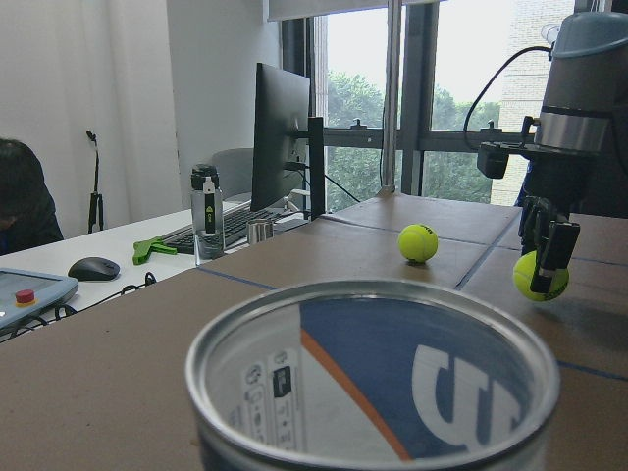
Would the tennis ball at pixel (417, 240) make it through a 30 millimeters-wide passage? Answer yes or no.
no
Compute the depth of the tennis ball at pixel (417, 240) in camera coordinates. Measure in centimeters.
76.0 centimeters
